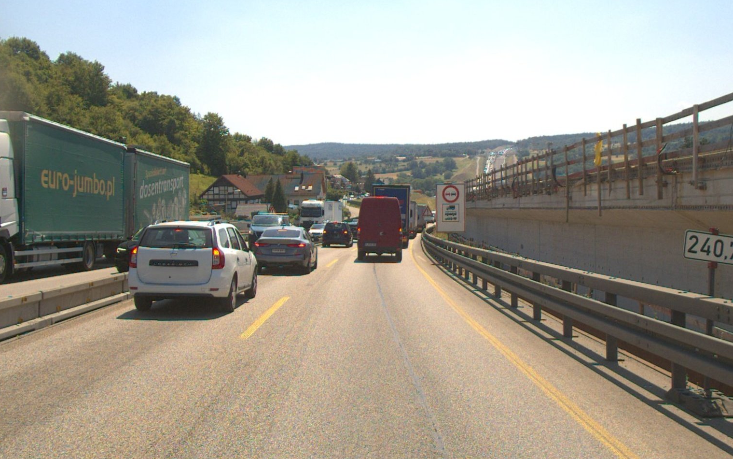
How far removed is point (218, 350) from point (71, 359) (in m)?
1.69

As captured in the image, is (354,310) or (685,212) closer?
(354,310)

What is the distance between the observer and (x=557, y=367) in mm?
8655

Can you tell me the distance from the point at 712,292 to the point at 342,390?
1509 cm

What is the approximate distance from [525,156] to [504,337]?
26.5 m

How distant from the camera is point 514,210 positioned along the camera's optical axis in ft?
138

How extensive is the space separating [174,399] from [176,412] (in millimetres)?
499

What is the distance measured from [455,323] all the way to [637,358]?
10.3ft

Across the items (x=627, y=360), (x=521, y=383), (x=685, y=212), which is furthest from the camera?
(x=685, y=212)

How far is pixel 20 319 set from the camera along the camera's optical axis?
10.5 meters

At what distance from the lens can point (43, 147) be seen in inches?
814

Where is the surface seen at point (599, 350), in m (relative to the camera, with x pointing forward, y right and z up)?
(9.86, 2.97, -1.47)

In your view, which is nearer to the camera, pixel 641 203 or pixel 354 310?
pixel 354 310

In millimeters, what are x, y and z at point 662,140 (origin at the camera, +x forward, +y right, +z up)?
(19433, 7427, 2131)

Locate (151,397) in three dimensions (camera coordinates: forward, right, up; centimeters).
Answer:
(704, -193, -144)

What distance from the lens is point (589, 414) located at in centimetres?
652

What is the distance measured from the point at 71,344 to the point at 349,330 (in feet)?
12.5

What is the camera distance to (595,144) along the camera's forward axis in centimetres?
2460

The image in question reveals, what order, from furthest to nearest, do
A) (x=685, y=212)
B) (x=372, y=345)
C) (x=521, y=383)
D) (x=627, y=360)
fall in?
(x=685, y=212) > (x=372, y=345) > (x=627, y=360) > (x=521, y=383)

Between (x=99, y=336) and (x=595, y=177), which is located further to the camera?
(x=595, y=177)

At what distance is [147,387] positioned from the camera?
734cm

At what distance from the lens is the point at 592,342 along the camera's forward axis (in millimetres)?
10690

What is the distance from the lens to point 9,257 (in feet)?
62.9
